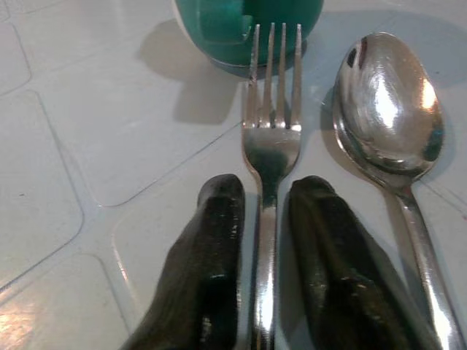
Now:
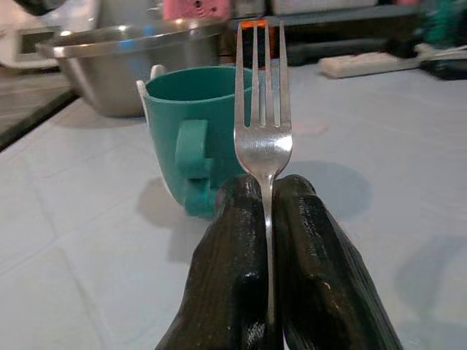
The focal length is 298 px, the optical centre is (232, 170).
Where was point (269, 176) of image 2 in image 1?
moved
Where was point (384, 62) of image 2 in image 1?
out of view
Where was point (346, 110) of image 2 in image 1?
out of view
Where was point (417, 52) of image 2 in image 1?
out of view
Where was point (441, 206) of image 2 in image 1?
out of view
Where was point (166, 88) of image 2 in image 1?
out of view
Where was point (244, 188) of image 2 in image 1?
on the gripper
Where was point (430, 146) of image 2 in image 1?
out of view
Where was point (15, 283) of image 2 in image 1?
out of view
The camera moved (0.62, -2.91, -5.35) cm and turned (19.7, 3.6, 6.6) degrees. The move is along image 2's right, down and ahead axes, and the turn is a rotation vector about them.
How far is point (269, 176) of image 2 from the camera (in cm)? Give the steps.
Match in image 1: it moved, so can't triangulate
Depth by eye ≈ 10.9 cm
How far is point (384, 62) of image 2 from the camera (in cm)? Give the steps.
Match in image 1: out of view, so can't triangulate
Depth by eye ≈ 47.4 cm
